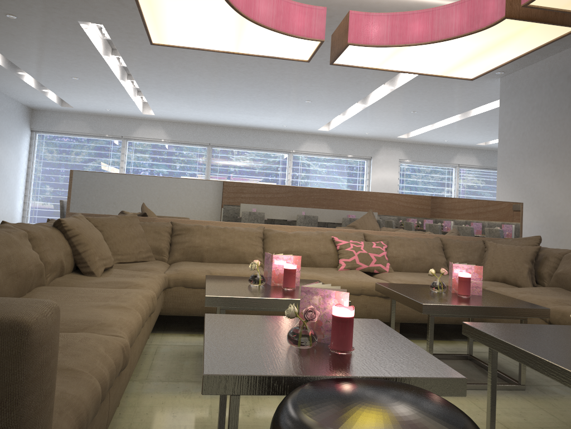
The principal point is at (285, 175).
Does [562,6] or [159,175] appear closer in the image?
[562,6]

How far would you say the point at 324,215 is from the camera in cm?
403

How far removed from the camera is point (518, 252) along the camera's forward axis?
11.4 feet

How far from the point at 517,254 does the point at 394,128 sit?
607cm

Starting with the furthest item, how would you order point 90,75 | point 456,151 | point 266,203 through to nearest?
point 456,151 → point 90,75 → point 266,203

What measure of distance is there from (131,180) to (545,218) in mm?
3865

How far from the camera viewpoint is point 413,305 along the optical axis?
2.39m

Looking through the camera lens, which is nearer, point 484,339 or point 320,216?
point 484,339

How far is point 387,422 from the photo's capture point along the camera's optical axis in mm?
867

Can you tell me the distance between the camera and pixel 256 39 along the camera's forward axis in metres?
3.23

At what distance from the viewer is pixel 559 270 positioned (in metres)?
3.29

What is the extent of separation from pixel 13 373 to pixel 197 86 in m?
6.65

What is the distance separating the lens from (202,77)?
258 inches

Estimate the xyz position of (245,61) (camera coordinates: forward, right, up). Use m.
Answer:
(5.74, -0.47, 1.32)

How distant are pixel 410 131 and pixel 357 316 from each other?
22.9 feet

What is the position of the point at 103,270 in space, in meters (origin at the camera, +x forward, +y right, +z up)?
(2.73, -1.01, -0.52)

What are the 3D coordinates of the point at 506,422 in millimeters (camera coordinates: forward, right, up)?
(2011, 900, -1006)

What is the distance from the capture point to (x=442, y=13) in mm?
3029

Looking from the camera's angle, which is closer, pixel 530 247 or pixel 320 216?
pixel 530 247

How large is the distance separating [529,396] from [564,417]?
0.23 metres

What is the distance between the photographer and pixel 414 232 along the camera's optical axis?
4.14 m

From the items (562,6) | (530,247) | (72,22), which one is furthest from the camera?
(72,22)

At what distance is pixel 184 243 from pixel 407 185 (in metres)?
8.39
